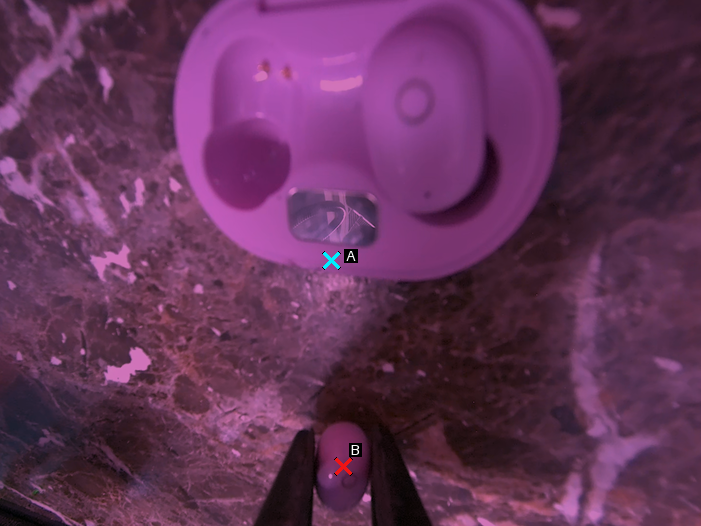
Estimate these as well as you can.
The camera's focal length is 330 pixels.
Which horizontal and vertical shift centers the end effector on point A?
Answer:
left by 0.001m, up by 0.062m
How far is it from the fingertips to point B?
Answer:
around 0.011m
